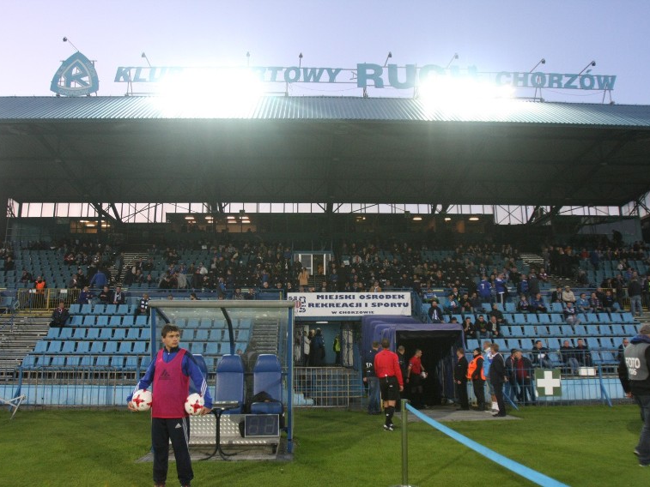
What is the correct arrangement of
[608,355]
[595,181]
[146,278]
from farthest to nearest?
[595,181] > [146,278] > [608,355]

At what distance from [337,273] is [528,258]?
48.4 feet

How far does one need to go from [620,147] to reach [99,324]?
2635cm

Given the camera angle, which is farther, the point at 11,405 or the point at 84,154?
the point at 84,154

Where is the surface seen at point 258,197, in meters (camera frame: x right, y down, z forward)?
(-4.35, -3.02, 34.60)

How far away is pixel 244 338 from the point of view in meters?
9.94

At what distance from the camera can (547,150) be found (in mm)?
29157

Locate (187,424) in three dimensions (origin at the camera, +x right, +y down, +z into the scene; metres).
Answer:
(-1.66, 2.19, 6.34)

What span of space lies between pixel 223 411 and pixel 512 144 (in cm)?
2443

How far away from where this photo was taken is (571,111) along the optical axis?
2649 centimetres

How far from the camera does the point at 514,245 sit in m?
35.2

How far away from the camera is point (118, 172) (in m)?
32.2

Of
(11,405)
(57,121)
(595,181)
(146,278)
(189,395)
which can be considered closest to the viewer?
(189,395)

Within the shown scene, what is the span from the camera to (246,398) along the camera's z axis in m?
9.46

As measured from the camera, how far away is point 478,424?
1161 centimetres

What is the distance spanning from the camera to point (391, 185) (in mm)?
34333

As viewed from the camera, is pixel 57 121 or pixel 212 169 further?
pixel 212 169

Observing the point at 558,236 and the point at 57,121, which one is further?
the point at 558,236

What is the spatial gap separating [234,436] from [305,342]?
1503 cm

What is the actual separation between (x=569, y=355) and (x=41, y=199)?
32.9 meters

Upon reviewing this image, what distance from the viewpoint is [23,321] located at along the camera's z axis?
22.9 metres

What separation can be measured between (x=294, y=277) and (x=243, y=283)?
2669 millimetres

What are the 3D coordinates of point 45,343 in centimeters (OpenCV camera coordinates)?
(-1035, 371, 1953)
